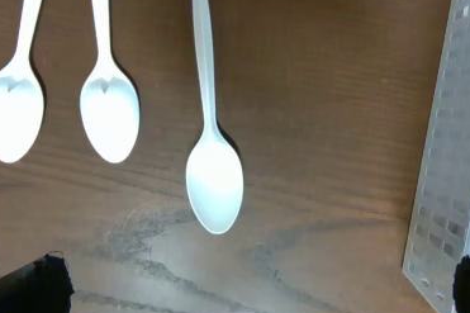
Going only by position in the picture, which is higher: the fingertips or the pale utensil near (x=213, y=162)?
The pale utensil near (x=213, y=162).
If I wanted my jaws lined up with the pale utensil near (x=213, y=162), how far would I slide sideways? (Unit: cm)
3cm left.
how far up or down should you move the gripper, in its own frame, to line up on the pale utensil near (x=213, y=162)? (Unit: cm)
7cm down.
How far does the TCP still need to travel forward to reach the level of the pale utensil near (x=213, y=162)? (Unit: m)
Around 0.17m.
